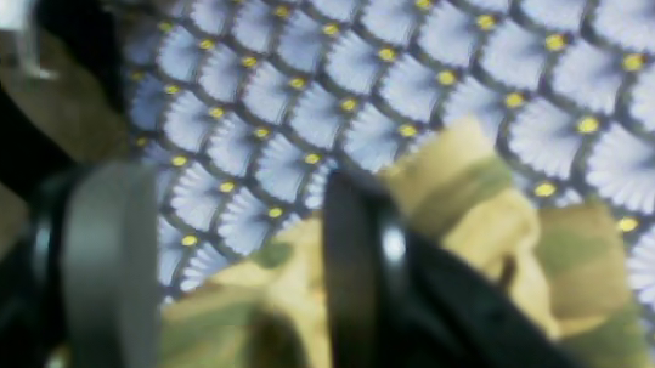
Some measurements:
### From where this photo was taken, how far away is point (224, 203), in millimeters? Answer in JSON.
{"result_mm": 276}

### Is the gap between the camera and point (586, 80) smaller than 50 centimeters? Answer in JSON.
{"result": true}

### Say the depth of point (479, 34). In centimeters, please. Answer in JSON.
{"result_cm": 27.4}

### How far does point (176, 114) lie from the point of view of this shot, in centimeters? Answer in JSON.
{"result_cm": 30.1}

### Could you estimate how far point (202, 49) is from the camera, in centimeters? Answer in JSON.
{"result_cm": 31.2}

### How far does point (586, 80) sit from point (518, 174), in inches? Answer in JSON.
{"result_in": 1.6}

